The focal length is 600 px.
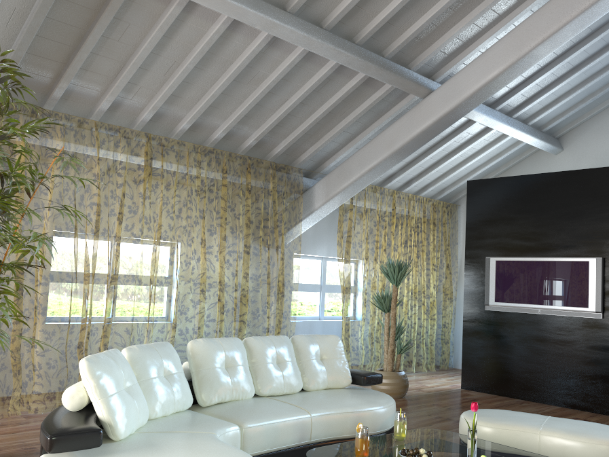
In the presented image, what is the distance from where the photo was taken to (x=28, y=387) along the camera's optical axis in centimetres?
967

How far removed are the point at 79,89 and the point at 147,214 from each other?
5.64 m

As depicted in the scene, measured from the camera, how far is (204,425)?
3360mm

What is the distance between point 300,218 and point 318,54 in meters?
7.16

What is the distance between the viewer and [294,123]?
6.56 m

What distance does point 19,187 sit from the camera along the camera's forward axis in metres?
3.59

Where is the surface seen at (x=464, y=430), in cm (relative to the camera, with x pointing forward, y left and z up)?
(409, -109, -137)

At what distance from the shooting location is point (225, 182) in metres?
16.1

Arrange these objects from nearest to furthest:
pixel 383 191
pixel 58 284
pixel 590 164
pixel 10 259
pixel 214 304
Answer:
pixel 590 164
pixel 58 284
pixel 10 259
pixel 214 304
pixel 383 191

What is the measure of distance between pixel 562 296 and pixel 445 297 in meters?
16.0

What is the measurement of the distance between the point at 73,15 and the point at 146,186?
6.67 metres

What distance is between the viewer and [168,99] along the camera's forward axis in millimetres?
5652

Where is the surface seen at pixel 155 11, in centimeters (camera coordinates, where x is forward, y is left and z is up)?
(469, 116, 168)

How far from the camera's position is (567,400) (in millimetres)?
6501

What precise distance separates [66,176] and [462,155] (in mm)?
5891

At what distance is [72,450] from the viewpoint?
2.59 m

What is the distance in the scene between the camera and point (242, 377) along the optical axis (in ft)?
13.2

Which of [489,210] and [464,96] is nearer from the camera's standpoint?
[464,96]

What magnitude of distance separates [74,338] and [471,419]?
769 centimetres

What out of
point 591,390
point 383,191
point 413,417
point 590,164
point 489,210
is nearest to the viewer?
point 413,417

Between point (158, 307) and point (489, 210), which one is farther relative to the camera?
point (158, 307)

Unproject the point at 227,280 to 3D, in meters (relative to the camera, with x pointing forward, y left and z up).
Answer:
(11.42, 1.46, -0.98)

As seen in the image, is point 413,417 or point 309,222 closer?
point 413,417
